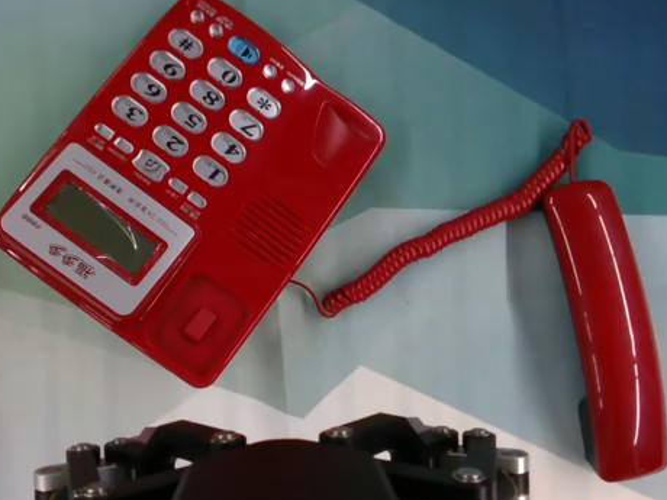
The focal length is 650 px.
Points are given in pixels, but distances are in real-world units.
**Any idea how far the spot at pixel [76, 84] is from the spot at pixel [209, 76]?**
Close to 99 mm.

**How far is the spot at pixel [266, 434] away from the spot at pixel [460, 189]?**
~212 mm

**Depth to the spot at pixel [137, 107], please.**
Estimated at 391 mm.

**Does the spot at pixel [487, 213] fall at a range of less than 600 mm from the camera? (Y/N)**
Y

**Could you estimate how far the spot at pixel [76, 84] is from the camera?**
Looks like 429 mm.

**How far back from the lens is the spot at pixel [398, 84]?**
I'd say 448 mm.

